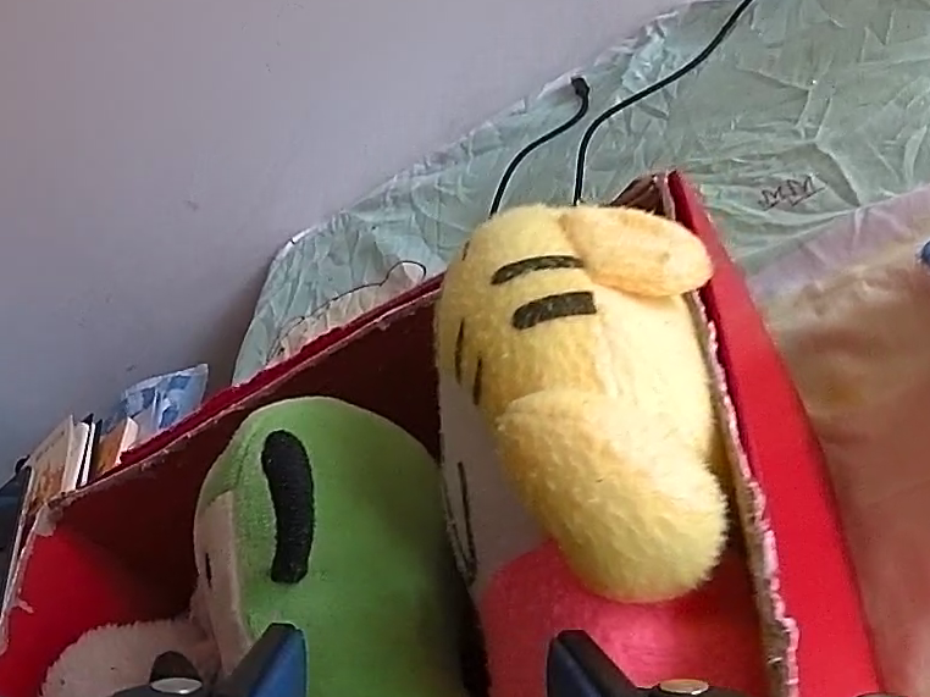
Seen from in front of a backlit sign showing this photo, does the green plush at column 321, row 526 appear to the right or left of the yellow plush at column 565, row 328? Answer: left
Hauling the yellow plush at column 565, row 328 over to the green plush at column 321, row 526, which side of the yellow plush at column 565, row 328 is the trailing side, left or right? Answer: right
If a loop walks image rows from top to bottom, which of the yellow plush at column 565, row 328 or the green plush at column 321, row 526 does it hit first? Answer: the yellow plush
